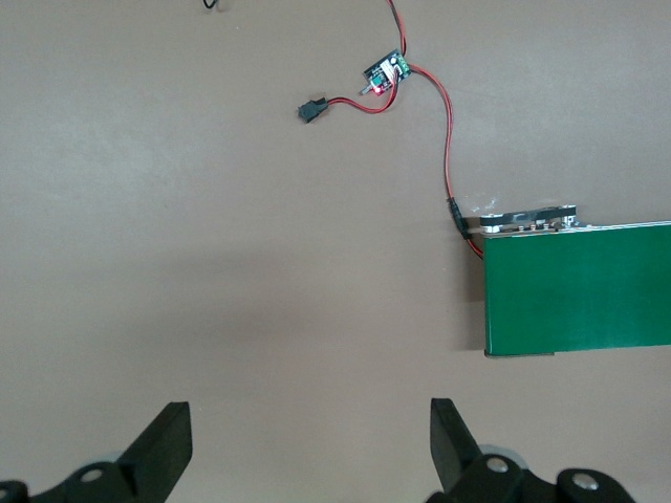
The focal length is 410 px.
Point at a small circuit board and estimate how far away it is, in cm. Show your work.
Position in the image: (392, 67)
Edge pixels: (375, 64), (390, 87)
Size in the image = √((390 - 375)² + (87 - 64)²) = 27 px
Real size ≈ 3.3 cm
Depth = focal length × real size / size in the image = 410 × 3.3 / 27 = 50.1 cm
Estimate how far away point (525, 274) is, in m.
0.482
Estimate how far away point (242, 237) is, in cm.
56.6
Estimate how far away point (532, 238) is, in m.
0.474
